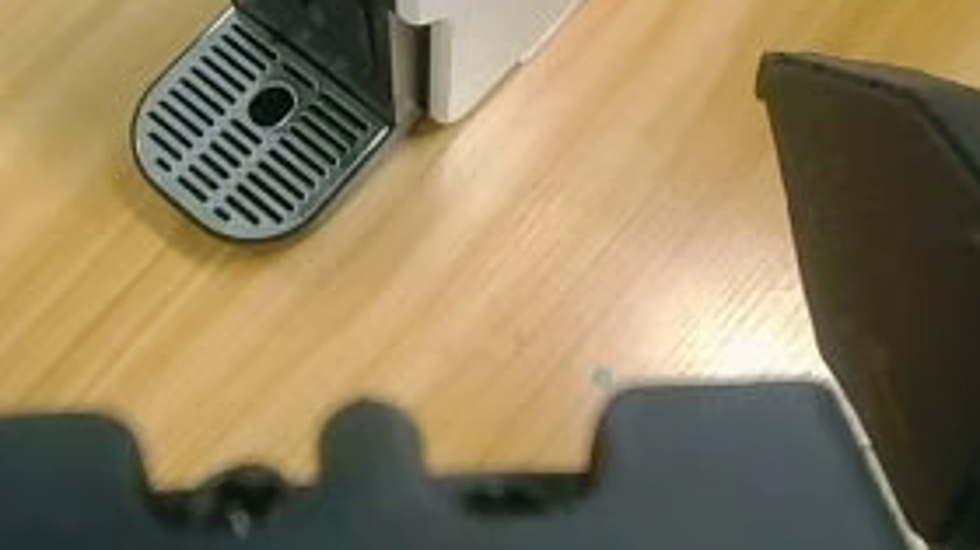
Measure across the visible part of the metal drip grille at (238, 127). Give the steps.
Actual span: about 8.3 cm
Endpoints: (166, 70), (330, 201)
Span in the image = sqrt((330 - 166)^2 + (201 - 70)^2) = 210 px
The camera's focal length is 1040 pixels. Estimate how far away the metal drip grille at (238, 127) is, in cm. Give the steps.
Distance = focal length * actual span / span in the image = 1040 * 8.3 / 210 = 41.1 cm
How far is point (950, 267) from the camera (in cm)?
8.6
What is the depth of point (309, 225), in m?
0.399
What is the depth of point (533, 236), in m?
0.397
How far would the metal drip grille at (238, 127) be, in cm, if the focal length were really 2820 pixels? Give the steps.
Distance = focal length * actual span / span in the image = 2820 * 8.3 / 210 = 111.5 cm
